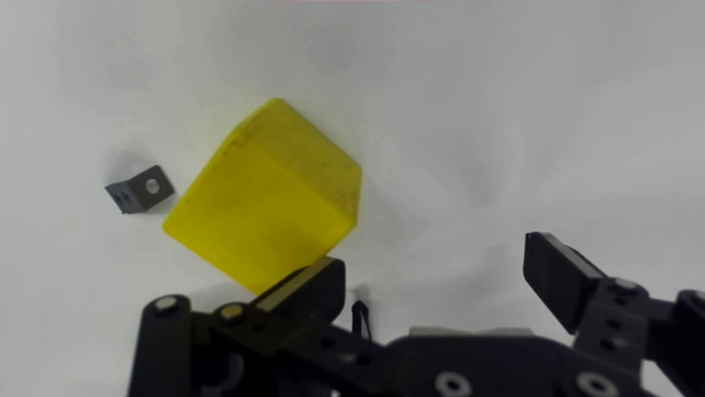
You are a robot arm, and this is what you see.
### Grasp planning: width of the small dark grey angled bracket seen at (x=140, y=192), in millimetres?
15 mm

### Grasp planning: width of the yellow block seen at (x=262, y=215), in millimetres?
49 mm

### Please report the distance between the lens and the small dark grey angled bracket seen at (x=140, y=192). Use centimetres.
16.8 cm

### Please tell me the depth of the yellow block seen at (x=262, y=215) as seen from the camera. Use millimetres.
126 mm

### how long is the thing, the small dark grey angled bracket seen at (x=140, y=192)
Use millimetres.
28 mm

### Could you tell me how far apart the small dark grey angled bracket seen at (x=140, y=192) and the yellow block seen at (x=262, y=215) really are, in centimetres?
7.6 cm

